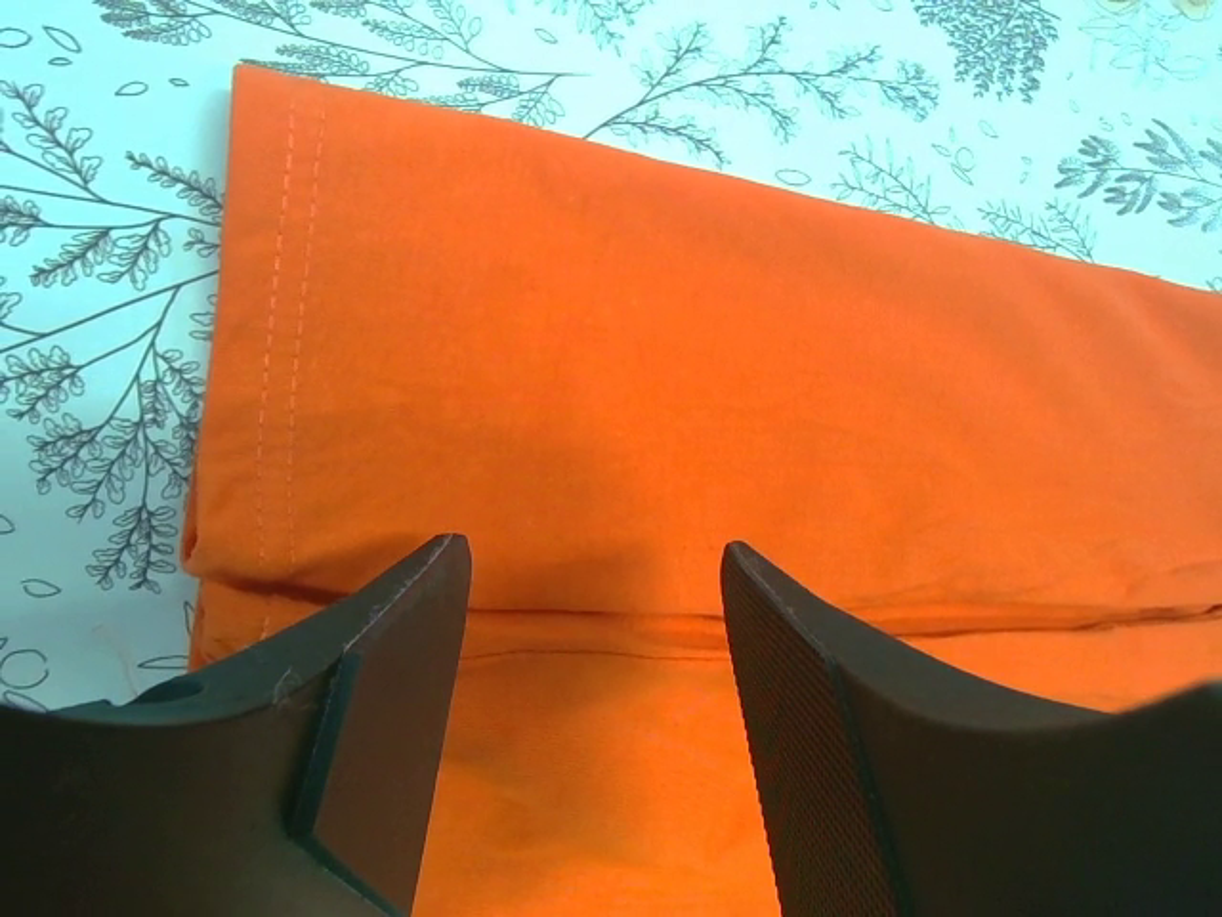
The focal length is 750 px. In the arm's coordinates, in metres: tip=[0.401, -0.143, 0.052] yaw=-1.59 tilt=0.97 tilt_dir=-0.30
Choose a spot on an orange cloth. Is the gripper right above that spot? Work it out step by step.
Orange cloth: pixel (596, 362)
Going straight down, the gripper lands at: (550, 547)
Gap right in the image ≈ 0.012 m
Gap up in the image ≈ 0.043 m
Image right, in the arm's axes = (cos(yaw), sin(yaw)) = (cos(-1.59), sin(-1.59)) = (-0.019, -1.000)
Image up, in the arm's axes = (-sin(yaw), cos(yaw)) = (1.000, -0.019)
Move = gap right × image right + gap up × image up = 0.012 × (-0.019, -1.000) + 0.043 × (1.000, -0.019) = (0.043, -0.013) m
Goal = tip + move = (0.401, -0.143) + (0.043, -0.013) = (0.444, -0.156) m
Distance to move = √(0.043² + (-0.013)²) = 0.045 m
Lined up (within 0.02 m)? 0.045 ≥ 0.02, so no
